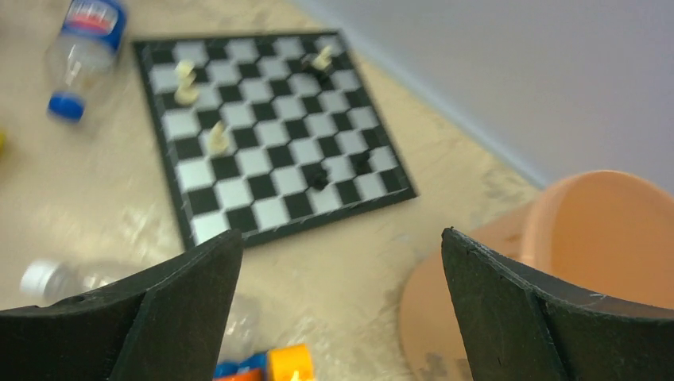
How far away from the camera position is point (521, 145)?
0.601 meters

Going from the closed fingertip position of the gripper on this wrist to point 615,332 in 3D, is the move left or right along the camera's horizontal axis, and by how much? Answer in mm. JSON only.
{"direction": "right", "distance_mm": 50}

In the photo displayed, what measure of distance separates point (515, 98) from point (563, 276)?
297mm

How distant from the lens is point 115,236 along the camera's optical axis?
1.225ft

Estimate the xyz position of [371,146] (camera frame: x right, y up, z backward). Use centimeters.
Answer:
(4.1, 7.2, -50.7)

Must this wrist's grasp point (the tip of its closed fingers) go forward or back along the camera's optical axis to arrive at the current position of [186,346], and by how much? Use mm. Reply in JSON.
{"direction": "back", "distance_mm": 56}

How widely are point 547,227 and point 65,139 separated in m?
0.502

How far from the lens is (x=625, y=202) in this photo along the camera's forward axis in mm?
322

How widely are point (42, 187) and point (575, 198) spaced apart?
21.34 inches

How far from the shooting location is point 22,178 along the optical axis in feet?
1.201

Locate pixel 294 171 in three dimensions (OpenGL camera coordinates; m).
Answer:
(-0.064, 0.032, -0.451)

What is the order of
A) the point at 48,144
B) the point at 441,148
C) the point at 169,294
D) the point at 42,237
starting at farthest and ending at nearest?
the point at 441,148 → the point at 48,144 → the point at 42,237 → the point at 169,294

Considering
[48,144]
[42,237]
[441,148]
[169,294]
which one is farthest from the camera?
[441,148]

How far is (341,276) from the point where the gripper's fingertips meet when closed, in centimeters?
30.0

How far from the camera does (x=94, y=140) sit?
40.4 cm

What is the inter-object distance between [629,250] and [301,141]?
39.2 cm

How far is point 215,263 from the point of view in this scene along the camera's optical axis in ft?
0.366

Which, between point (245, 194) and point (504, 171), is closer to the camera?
point (245, 194)

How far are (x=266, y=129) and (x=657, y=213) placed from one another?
0.434 metres

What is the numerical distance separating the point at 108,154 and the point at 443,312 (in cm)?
41.3

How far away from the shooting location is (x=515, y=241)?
0.851ft

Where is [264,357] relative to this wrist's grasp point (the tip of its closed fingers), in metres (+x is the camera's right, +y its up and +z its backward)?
(-0.078, -0.138, -0.198)

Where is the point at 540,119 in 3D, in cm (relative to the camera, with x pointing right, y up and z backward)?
(31.7, 12.2, -54.9)

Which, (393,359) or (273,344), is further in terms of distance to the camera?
(393,359)

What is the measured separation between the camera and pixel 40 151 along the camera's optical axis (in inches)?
15.03

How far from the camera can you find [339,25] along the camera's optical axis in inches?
23.77

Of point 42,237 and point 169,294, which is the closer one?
point 169,294
